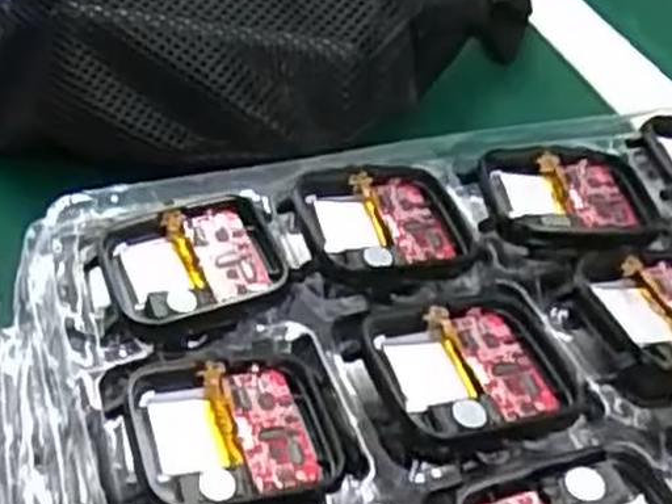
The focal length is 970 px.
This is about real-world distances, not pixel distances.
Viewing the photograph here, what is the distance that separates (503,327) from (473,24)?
253mm

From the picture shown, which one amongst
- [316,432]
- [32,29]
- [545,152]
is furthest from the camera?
[32,29]

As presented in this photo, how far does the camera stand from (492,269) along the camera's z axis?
0.258 meters

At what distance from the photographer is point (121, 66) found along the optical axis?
378 mm

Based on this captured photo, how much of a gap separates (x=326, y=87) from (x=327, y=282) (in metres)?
0.173

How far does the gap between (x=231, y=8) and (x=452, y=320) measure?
0.203 metres

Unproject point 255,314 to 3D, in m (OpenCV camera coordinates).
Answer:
(-0.020, 0.015, 0.234)

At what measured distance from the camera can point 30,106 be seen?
381 mm

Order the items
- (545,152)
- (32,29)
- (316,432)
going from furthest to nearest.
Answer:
(32,29), (545,152), (316,432)

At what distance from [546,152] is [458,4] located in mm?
171

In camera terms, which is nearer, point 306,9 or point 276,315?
point 276,315

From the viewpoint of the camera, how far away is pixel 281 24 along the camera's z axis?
395 millimetres

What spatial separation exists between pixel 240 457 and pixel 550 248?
10.4 cm

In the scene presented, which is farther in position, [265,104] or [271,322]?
[265,104]

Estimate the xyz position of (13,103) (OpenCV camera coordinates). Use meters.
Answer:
(-0.133, -0.062, 0.385)

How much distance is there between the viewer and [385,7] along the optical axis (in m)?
0.408

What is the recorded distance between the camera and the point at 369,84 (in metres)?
0.404

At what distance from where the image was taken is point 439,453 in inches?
8.40

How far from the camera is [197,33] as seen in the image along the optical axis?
0.383 m

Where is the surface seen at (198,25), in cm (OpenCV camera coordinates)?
(-5.5, -9.2, 38.3)

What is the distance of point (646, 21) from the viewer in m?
0.973

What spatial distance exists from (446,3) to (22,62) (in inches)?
7.36

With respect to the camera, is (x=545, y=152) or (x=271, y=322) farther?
(x=545, y=152)
